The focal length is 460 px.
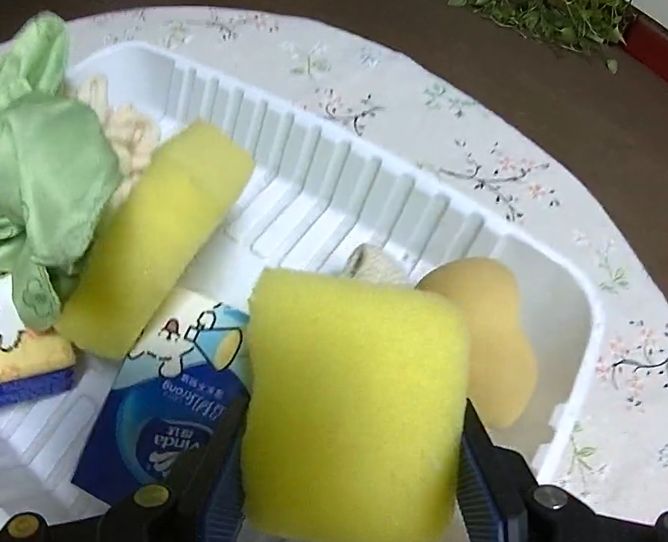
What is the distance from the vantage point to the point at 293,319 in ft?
0.35

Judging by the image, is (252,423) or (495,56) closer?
(252,423)

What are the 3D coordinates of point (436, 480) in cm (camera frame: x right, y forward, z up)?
(2.3, 9.3, -4.7)

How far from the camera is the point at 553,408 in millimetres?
134

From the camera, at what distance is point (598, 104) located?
1.03 meters

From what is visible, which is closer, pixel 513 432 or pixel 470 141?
pixel 513 432

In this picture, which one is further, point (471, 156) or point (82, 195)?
point (471, 156)

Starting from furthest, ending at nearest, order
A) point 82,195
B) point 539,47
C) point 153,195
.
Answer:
1. point 539,47
2. point 153,195
3. point 82,195

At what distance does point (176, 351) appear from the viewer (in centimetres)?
13.1

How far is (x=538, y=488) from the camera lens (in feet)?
0.24

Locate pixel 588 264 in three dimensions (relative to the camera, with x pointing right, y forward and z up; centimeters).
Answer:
(12.2, 19.5, 0.4)

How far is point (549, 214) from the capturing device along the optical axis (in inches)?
8.19

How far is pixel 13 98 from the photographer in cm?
12.8

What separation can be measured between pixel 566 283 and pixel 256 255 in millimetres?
122

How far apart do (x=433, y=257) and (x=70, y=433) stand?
0.16m

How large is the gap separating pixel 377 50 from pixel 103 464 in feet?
0.85

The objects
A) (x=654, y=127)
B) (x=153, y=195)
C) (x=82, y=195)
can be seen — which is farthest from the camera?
(x=654, y=127)

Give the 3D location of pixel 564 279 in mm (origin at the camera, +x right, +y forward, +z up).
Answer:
(87, 159, -2)

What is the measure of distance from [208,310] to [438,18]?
50.60 inches

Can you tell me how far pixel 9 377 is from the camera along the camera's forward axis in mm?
117

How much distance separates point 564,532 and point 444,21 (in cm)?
133.9

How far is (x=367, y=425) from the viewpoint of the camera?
0.315 ft

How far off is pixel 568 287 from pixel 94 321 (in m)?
0.17
